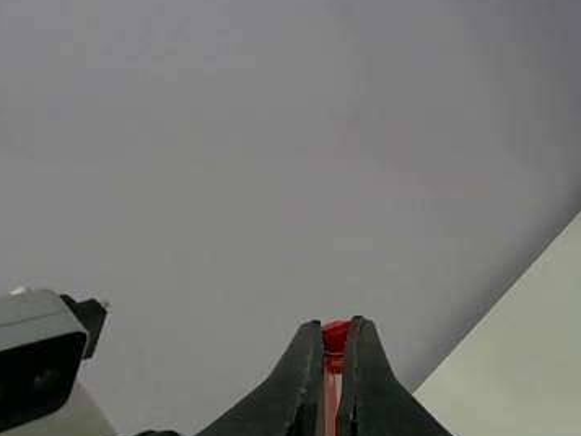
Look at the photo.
The distance from the camera to point 510,423 comes out to twenty-one inches.
Comparing how far point 376,39 and point 495,428 are from the camera, the farther is point 376,39.
Measured from the camera, point 150,391 is twenty-four inches away.
Along the optical axis, point 554,213 lies beyond point 230,64 by four inches.
From where the picture was taken, point 554,38 is about twenty-six inches away.
